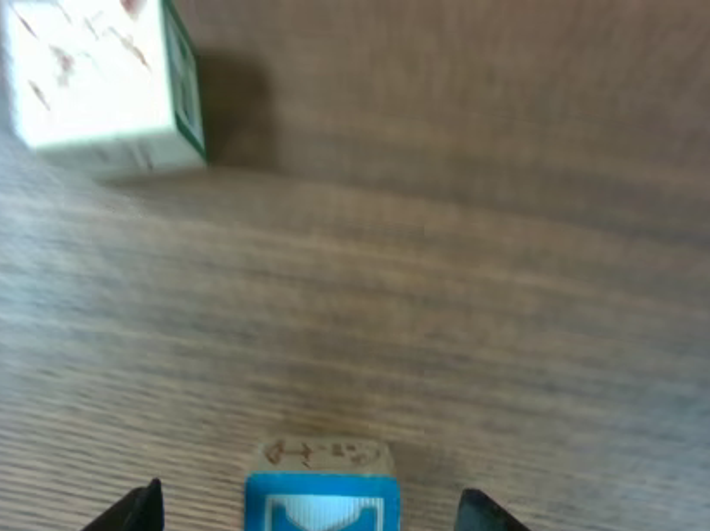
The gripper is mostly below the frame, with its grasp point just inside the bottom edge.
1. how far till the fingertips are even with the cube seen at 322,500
8 millimetres.
